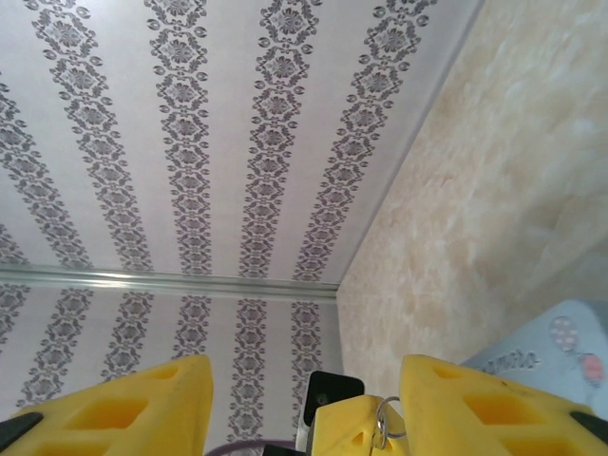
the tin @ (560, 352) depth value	19 centimetres
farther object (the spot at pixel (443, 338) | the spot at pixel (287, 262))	the spot at pixel (287, 262)
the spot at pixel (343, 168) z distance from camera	65 centimetres
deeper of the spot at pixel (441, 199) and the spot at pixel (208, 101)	the spot at pixel (208, 101)
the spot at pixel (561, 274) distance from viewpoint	28 centimetres
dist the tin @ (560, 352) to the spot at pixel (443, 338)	26 centimetres
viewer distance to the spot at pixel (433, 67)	50 centimetres
